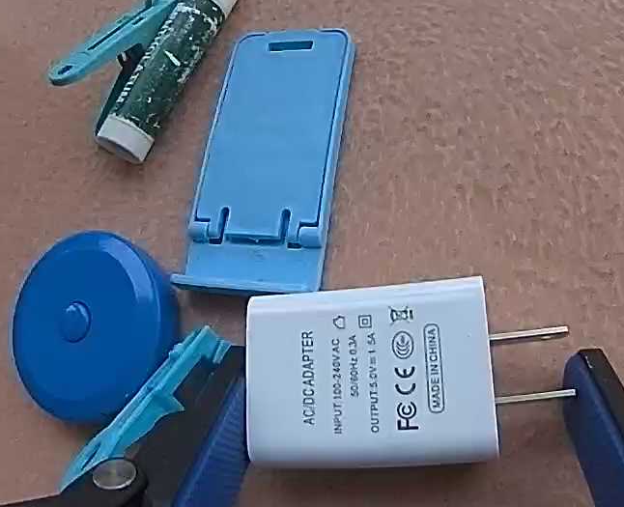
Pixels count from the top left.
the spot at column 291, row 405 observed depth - 11.0 cm
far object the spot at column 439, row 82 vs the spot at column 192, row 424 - The spot at column 439, row 82
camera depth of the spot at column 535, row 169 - 13.6 cm
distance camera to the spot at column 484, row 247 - 13.4 cm
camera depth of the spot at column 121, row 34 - 16.3 cm
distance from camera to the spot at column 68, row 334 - 14.3 cm
